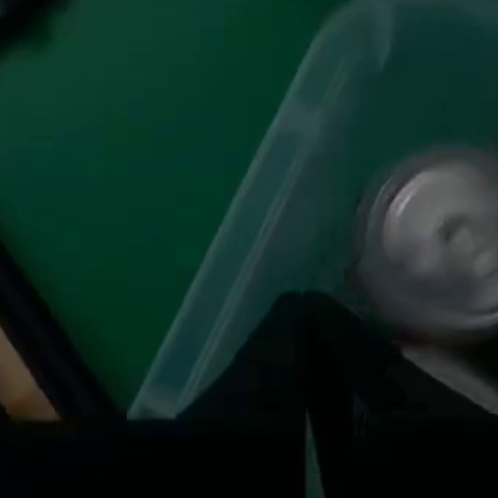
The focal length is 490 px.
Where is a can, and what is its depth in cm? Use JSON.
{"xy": [461, 227], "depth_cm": 15.3}
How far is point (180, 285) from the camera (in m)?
0.28
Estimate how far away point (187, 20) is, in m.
0.31
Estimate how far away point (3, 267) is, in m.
0.28
